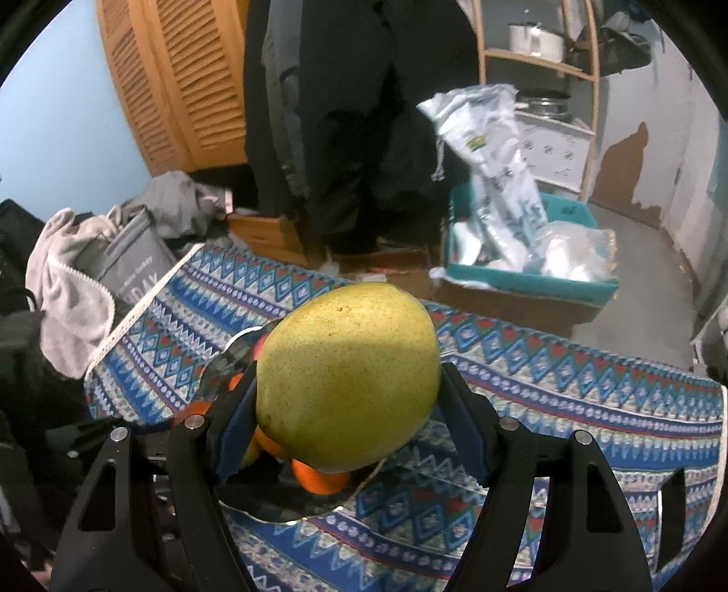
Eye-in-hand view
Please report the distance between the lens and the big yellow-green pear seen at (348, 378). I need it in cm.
7.8

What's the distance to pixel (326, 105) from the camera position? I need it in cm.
39.8

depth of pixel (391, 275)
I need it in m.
0.718

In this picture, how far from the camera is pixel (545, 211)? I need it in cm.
52.2

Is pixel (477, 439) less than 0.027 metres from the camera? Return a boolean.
false

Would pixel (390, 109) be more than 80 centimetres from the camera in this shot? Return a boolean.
false

